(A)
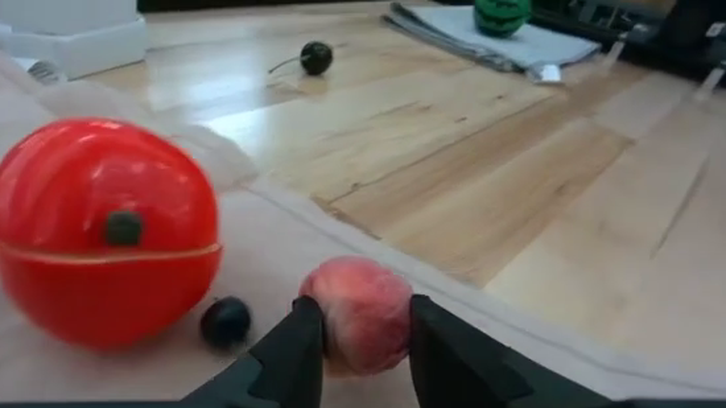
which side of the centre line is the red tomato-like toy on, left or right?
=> left
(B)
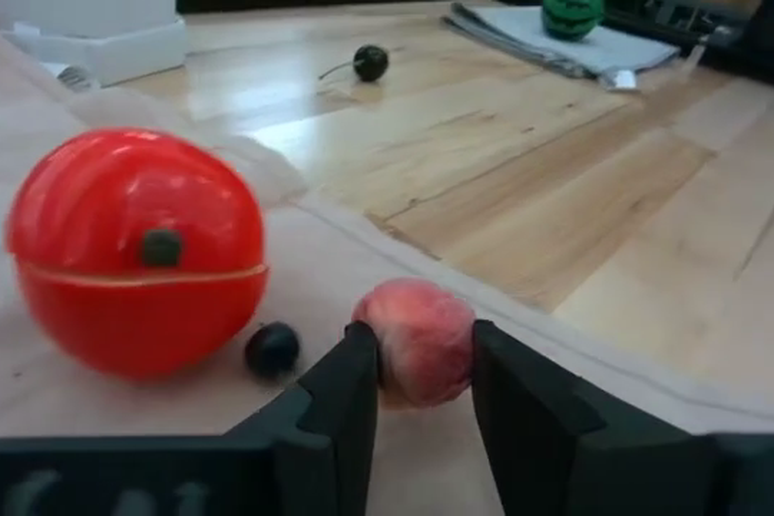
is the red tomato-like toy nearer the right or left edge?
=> left
